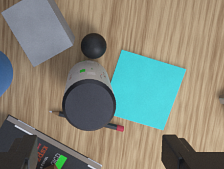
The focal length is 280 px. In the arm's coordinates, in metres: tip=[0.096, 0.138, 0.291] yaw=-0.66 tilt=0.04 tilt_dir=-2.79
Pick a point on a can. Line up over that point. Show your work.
Can: at (88, 97)
Spot straight below the gripper: (89, 53)
Error right in the image ≈ -0.003 m
Error up in the image ≈ -0.037 m
Image right, in the arm's axes = (cos(yaw), sin(yaw)) = (cos(-0.66), sin(-0.66)) = (0.790, -0.613)
Image up, in the arm's axes = (-sin(yaw), cos(yaw)) = (0.613, 0.790)
Move = error right * image right + error up * image up = -0.003 * (0.790, -0.613) + (-0.037) * (0.613, 0.790) = (-0.025, -0.027) m
Goal = tip + move = (0.096, 0.138) + (-0.025, -0.027) = (0.071, 0.111) m
Length of the move = sqrt((-0.025)^2 + (-0.027)^2) = 0.037 m
Lined up to begin with (within 0.02 m)? 0.037 >= 0.02, so no
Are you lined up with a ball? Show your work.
Ball: at (93, 45)
Spot straight below the gripper: (89, 53)
Error right in the image ≈ 0.006 m
Error up in the image ≈ 0.012 m
Image right, in the arm's axes = (cos(yaw), sin(yaw)) = (cos(-0.66), sin(-0.66)) = (0.790, -0.613)
Image up, in the arm's axes = (-sin(yaw), cos(yaw)) = (0.613, 0.790)
Move = error right * image right + error up * image up = 0.006 * (0.790, -0.613) + 0.012 * (0.613, 0.790) = (0.012, 0.006) m
Goal = tip + move = (0.096, 0.138) + (0.012, 0.006) = (0.108, 0.144) m
Length of the move = sqrt(0.012^2 + 0.006^2) = 0.013 m
Lined up (within 0.02 m)? 0.013 < 0.02, so yes
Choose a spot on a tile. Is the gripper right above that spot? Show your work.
Tile: at (145, 89)
Spot straight below the gripper: (89, 53)
Error right in the image ≈ 0.091 m
Error up in the image ≈ -0.064 m
Image right, in the arm's axes = (cos(yaw), sin(yaw)) = (cos(-0.66), sin(-0.66)) = (0.790, -0.613)
Image up, in the arm's axes = (-sin(yaw), cos(yaw)) = (0.613, 0.790)
Move = error right * image right + error up * image up = 0.091 * (0.790, -0.613) + (-0.064) * (0.613, 0.790) = (0.033, -0.106) m
Goal = tip + move = (0.096, 0.138) + (0.033, -0.106) = (0.129, 0.032) m
Length of the move = sqrt(0.033^2 + (-0.106)^2) = 0.111 m
Lined up (within 0.02 m)? 0.111 >= 0.02, so no
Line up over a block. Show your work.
Block: at (39, 27)
Spot straight below the gripper: (89, 53)
Error right in the image ≈ -0.066 m
Error up in the image ≈ 0.043 m
Image right, in the arm's axes = (cos(yaw), sin(yaw)) = (cos(-0.66), sin(-0.66)) = (0.790, -0.613)
Image up, in the arm's axes = (-sin(yaw), cos(yaw)) = (0.613, 0.790)
Move = error right * image right + error up * image up = -0.066 * (0.790, -0.613) + 0.043 * (0.613, 0.790) = (-0.026, 0.074) m
Goal = tip + move = (0.096, 0.138) + (-0.026, 0.074) = (0.070, 0.212) m
Length of the move = sqrt((-0.026)^2 + 0.074^2) = 0.078 m
Lined up to begin with (within 0.02 m)? 0.078 >= 0.02, so no
